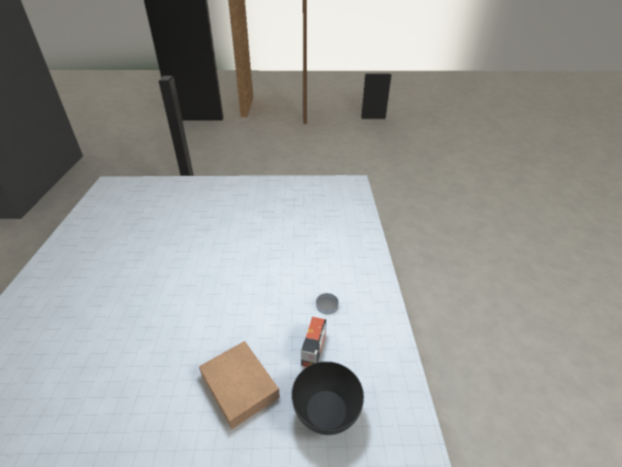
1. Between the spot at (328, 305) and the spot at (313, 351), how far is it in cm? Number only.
17.3
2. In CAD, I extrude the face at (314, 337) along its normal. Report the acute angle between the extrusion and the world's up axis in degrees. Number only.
0
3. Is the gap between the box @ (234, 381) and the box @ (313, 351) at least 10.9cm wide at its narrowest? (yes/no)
No
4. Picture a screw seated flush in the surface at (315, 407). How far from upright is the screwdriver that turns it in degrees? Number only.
0
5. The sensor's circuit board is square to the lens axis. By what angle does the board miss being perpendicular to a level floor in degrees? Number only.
38
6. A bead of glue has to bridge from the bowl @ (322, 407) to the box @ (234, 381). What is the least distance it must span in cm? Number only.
3.4
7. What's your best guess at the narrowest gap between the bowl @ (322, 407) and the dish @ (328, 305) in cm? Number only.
16.9
